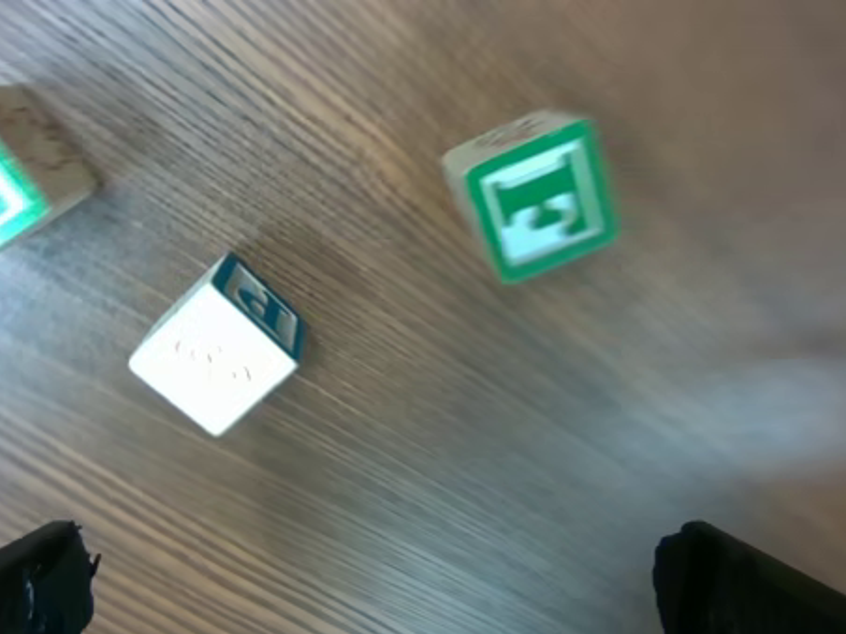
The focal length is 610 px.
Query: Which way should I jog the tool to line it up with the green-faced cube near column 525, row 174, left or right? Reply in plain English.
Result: The green-faced cube near column 525, row 174 lies to the gripper's right.
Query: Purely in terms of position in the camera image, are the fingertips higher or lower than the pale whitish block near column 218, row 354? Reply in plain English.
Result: The fingertips are lower in the camera image.
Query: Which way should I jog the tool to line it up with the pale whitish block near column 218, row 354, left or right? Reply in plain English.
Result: The pale whitish block near column 218, row 354 lies to the gripper's left.
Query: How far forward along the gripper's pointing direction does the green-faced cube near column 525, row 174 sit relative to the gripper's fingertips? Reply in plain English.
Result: Along the gripper's pointing direction, the green-faced cube near column 525, row 174 lies ahead of the fingertips by 65mm.
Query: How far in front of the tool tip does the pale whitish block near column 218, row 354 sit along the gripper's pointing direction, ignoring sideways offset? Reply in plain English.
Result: Projected onto the approach axis, the distance from the fingertips to the pale whitish block near column 218, row 354 comes to 61mm.
